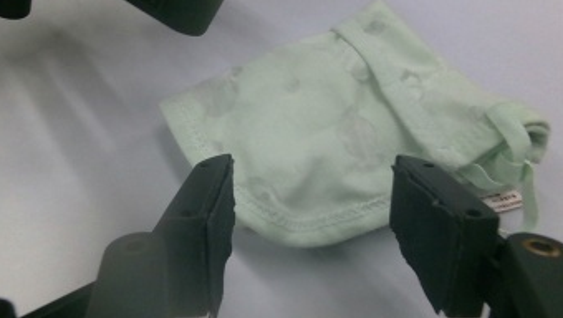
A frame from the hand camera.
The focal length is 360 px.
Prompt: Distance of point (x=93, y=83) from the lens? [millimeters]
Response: about 202 mm

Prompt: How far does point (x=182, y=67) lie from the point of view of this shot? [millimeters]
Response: about 205 mm

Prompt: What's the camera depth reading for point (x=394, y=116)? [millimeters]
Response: about 147 mm

